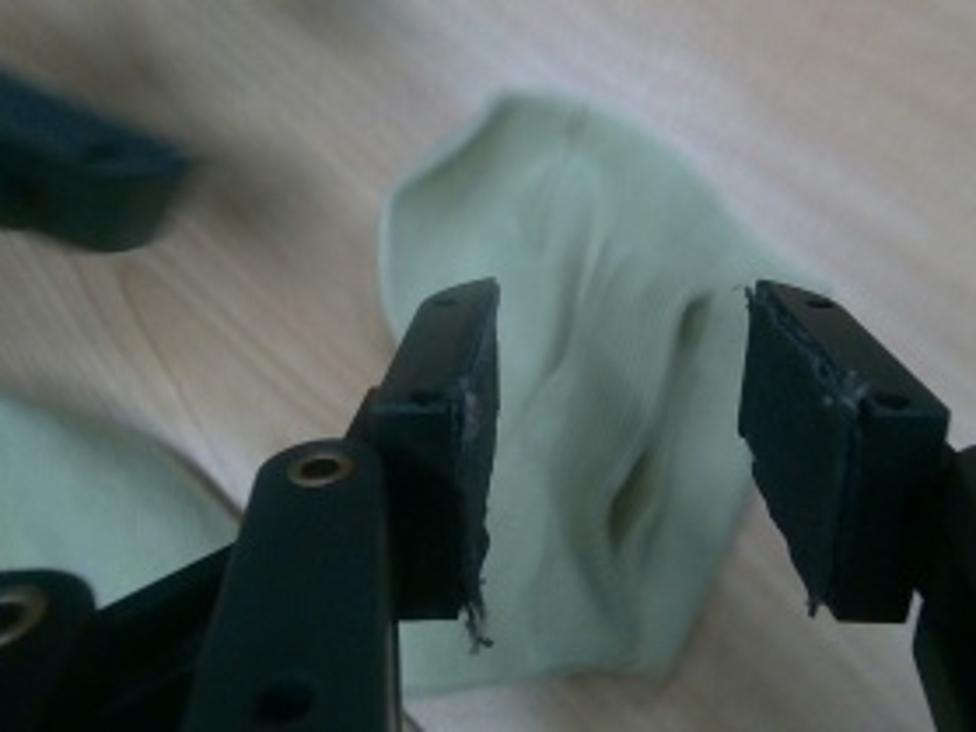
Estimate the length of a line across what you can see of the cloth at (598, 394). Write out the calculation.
Actual size: about 12.1 cm
Opposite edges: (582, 106), (614, 669)
Size in the image = sqrt((614 - 582)^2 + (669 - 106)^2) = 564 px
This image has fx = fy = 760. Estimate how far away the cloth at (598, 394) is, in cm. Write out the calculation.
Distance from the camera = focal length * actual size / size in the image = 760 * 12.1 / 564 = 16.3 cm
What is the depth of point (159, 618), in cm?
6.3
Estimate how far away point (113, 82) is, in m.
0.193
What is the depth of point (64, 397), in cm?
16.1
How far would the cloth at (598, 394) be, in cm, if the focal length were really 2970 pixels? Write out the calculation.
Distance from the camera = focal length * actual size / size in the image = 2970 * 12.1 / 564 = 63.7 cm
